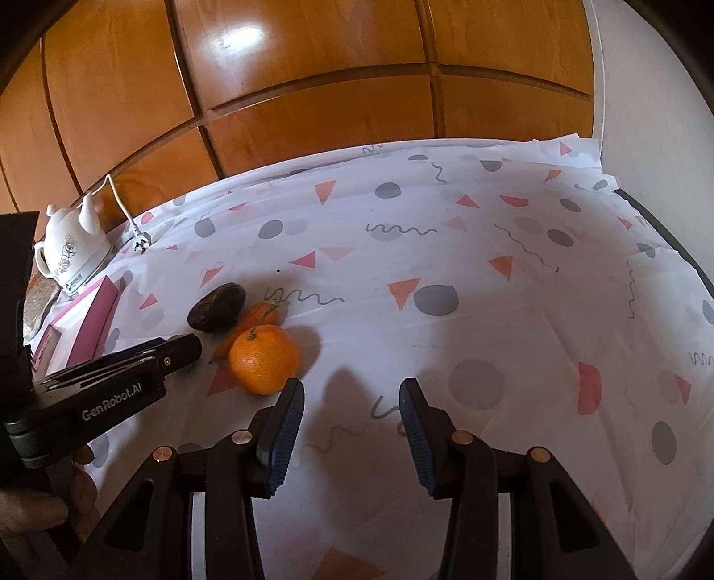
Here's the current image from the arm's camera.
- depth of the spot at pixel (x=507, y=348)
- 13.9 centimeters from the camera.
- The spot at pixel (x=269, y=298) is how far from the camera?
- Estimated at 20.6 centimeters.
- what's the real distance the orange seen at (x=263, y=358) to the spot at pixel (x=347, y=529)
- I get 9.1 centimeters.
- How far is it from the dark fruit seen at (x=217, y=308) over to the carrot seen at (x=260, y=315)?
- I get 3.3 centimeters.
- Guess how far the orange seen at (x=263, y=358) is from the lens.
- I'd say 13.2 centimeters.
